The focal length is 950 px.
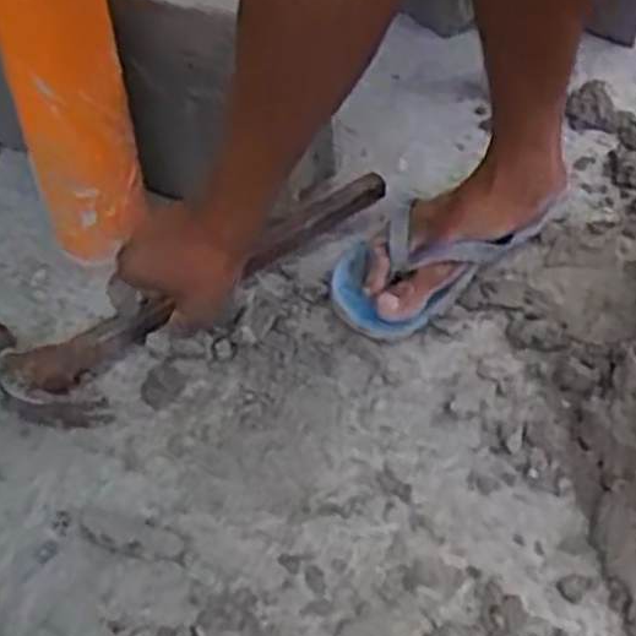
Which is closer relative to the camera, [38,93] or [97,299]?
[38,93]

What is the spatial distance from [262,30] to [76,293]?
0.347 m

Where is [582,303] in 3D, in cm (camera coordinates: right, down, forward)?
(21.5, -1.2, 77.0)

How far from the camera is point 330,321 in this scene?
748 millimetres

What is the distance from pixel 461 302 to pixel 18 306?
13.91 inches

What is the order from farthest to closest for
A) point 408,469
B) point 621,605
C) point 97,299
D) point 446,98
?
point 446,98 > point 97,299 > point 408,469 > point 621,605

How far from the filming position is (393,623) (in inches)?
23.25

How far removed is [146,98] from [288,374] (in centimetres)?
23.7

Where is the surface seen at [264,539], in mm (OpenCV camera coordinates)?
(-36, 147, 628)

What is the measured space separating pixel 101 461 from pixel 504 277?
1.170 feet

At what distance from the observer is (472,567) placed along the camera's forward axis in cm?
61.4

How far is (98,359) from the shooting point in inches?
27.65

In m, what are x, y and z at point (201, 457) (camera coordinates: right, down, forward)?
(-0.082, 0.098, 0.667)

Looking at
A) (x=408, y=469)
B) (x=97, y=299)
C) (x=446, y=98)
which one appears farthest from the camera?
(x=446, y=98)

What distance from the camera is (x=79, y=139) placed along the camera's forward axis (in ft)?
2.224

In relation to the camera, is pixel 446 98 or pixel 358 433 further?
pixel 446 98

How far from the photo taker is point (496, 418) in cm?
69.0

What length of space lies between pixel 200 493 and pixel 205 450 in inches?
1.30

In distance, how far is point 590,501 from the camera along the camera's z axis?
2.114 feet

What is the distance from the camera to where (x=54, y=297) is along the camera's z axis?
30.08 inches

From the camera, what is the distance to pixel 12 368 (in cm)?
67.2

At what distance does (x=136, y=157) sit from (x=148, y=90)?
0.172 feet

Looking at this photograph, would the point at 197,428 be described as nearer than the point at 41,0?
No
